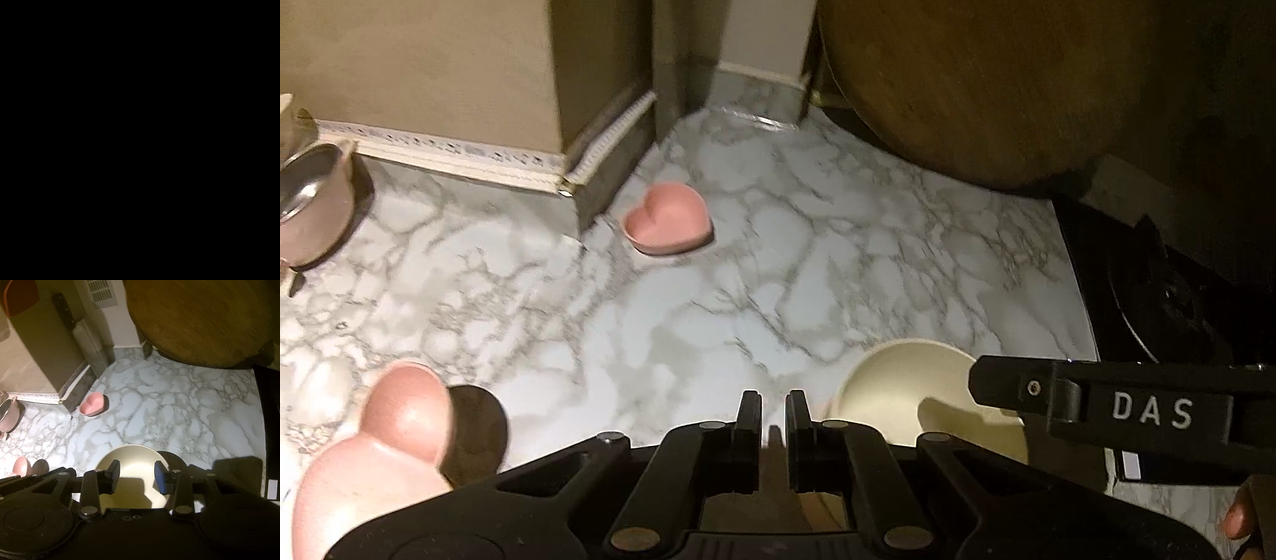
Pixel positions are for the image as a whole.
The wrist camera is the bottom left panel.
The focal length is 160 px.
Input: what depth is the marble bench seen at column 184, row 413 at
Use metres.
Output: 0.356 m
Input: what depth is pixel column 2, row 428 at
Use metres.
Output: 0.418 m
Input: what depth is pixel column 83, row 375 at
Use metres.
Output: 0.442 m
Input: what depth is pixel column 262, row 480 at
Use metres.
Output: 0.228 m
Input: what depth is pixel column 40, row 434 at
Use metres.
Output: 0.416 m
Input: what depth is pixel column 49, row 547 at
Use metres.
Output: 0.031 m
